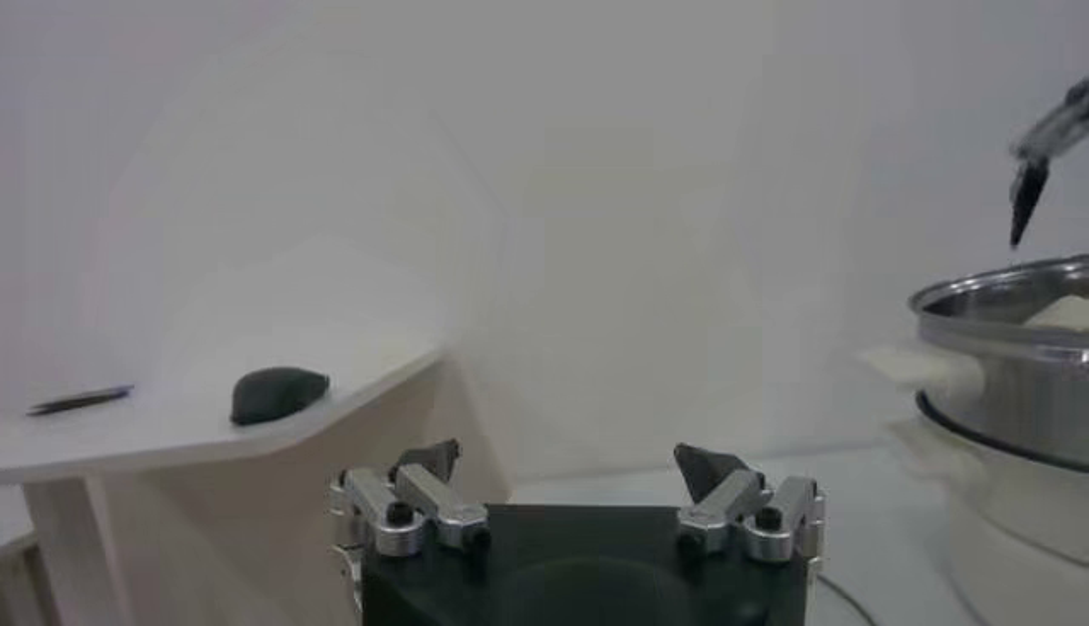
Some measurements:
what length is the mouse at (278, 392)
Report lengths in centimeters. Roughly 9.2cm
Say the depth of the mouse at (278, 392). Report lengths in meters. Roughly 0.504m
